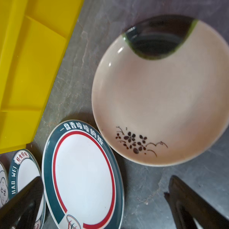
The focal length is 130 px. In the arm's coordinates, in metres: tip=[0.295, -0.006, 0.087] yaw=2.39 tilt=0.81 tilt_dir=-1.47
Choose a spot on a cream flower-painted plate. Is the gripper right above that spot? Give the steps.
Cream flower-painted plate: at (165, 93)
Where the gripper would land: (137, 160)
Error right in the picture ≈ 0.025 m
Error up in the picture ≈ 0.071 m
Picture right, in the arm's axes = (cos(yaw), sin(yaw)) = (cos(2.39), sin(2.39)) = (-0.731, 0.683)
Picture up, in the arm's axes = (-sin(yaw), cos(yaw)) = (-0.683, -0.731)
Move = error right × picture right + error up × picture up = 0.025 × (-0.731, 0.683) + 0.071 × (-0.683, -0.731) = (-0.067, -0.035) m
Target = tip + move = (0.295, -0.006) + (-0.067, -0.035) = (0.228, -0.041) m
Distance to move = √((-0.067)² + (-0.035)²) = 0.076 m
Lined up (within 0.02 m)? 0.076 ≥ 0.02, so no
